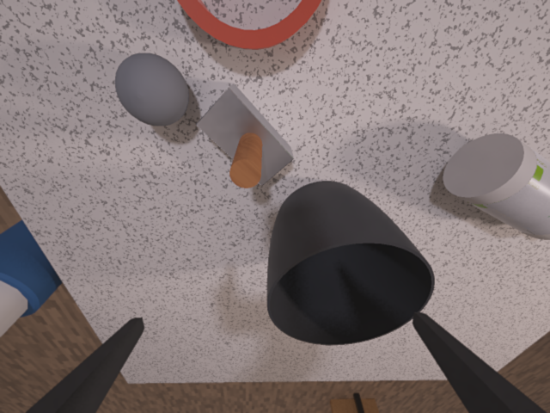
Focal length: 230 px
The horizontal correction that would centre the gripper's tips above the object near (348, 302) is 7.6 cm.
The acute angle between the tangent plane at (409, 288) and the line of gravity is 1 degree.
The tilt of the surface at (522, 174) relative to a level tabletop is 17 degrees.
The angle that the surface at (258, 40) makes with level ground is 0 degrees.
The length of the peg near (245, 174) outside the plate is 5.0 cm.
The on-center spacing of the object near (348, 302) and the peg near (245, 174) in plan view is 11.1 cm.
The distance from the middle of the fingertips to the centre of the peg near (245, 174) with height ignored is 3.6 cm.
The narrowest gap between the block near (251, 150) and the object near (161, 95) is 1.0 cm.
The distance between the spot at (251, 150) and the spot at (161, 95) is 6.3 cm.
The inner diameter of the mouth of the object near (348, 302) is 10.9 cm.
